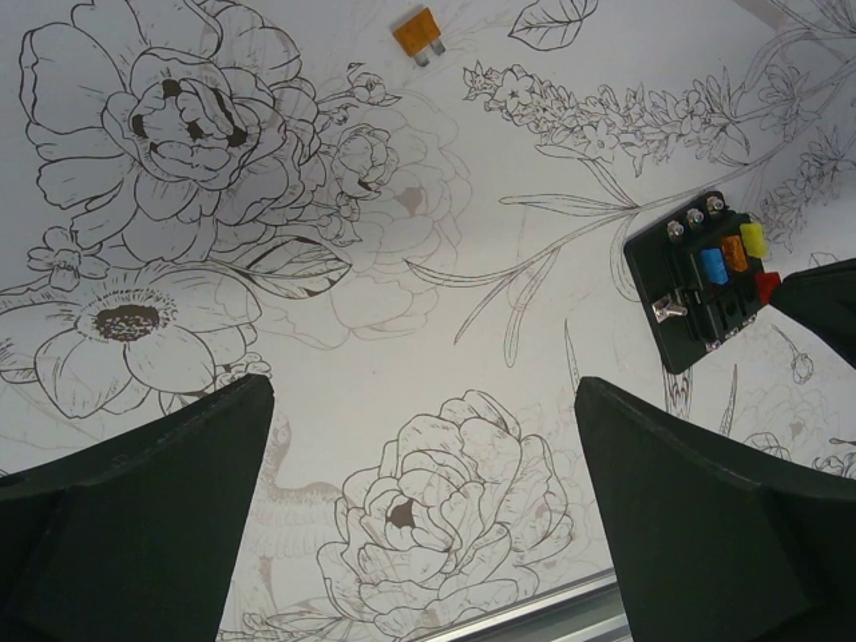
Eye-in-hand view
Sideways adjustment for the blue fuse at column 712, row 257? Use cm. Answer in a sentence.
The left-right offset of the blue fuse at column 712, row 257 with respect to the end effector is 15.3 centimeters to the right.

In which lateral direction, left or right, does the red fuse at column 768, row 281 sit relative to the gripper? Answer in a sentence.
Aligning the TCP with the red fuse at column 768, row 281 requires a shift to the right.

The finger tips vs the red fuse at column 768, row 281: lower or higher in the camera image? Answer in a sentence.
In the camera image, the finger tips appear lower than the red fuse at column 768, row 281.

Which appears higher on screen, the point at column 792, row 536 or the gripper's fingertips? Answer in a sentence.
In the image, the gripper's fingertips appear higher than the point at column 792, row 536.

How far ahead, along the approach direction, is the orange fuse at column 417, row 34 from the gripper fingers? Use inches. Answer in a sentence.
The remaining forward travel before the fingers are even with the orange fuse at column 417, row 34 is 6.3 inches.

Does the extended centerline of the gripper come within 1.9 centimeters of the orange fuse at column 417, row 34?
No.

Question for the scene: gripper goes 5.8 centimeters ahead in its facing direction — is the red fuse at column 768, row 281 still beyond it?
Yes.

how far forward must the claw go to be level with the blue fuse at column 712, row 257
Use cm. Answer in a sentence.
Depth-wise, along the approach, the blue fuse at column 712, row 257 lies in front of the fingers by 11.6 centimeters.

